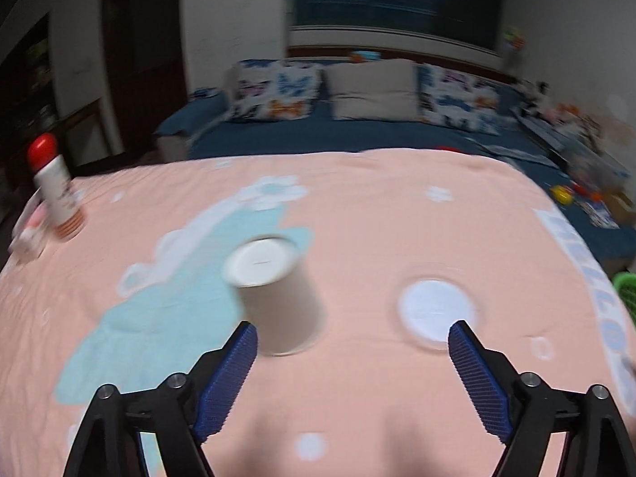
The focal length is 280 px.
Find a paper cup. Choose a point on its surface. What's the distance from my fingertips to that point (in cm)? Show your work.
Where the fingertips would meet: pixel (350, 323), depth ≈ 13.1 cm
Paper cup: pixel (267, 274), depth ≈ 17.7 cm
Forward = object depth − fingertip depth = 17.7 − 13.1 = 4.6 cm
Right of the fingertips ≈ -5.5 cm
Down from the fingertips ≈ -1.9 cm
Total distance = √(forward² + right² + down²) = √(4.6² + (-5.5)² + (-1.9)²) = 7.4 cm
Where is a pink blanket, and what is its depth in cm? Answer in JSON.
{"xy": [363, 428], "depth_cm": 17.7}
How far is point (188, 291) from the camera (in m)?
0.262
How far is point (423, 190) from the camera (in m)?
0.410
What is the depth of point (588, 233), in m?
0.907
